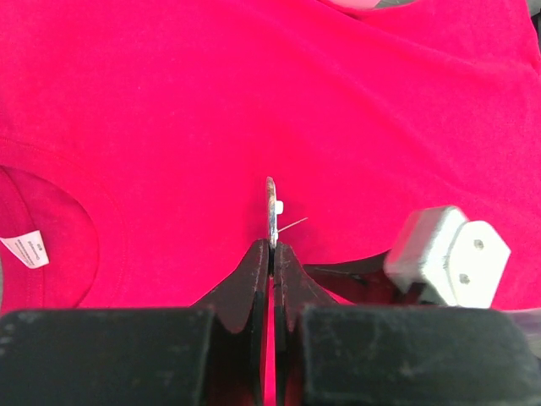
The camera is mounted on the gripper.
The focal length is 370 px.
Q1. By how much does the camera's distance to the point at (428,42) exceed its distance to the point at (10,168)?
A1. 5.4 in

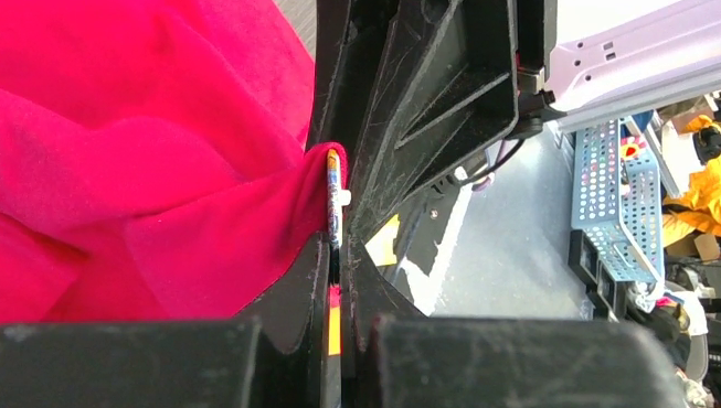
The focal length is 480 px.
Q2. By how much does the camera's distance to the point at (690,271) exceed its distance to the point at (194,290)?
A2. 122.9 in

